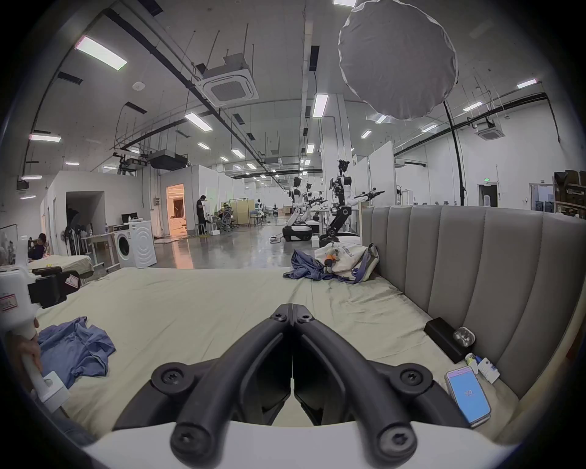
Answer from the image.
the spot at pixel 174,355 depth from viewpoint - 0.32 m.
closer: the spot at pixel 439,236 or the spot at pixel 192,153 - The spot at pixel 439,236.
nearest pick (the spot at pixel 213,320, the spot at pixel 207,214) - The spot at pixel 213,320.
